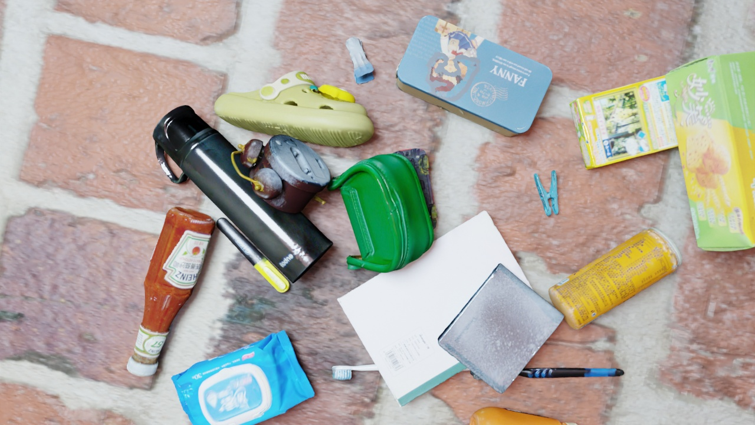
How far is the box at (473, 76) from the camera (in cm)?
64.6
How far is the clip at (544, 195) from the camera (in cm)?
66.6
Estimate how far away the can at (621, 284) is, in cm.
64.1
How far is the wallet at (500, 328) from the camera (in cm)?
63.2
